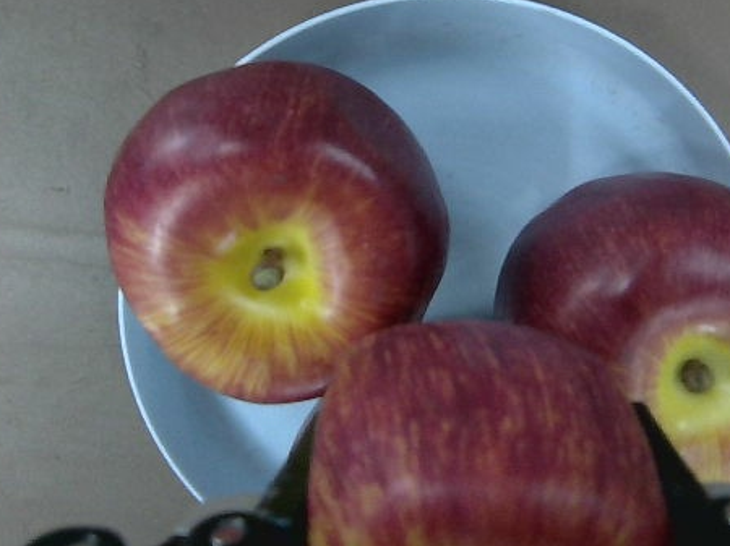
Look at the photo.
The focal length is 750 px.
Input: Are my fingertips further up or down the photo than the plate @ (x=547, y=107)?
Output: down
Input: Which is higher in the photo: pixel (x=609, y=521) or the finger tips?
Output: the finger tips
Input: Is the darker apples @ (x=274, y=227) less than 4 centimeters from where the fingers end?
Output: no
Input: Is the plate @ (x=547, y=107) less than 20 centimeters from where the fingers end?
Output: yes
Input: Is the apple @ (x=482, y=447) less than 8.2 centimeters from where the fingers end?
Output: yes
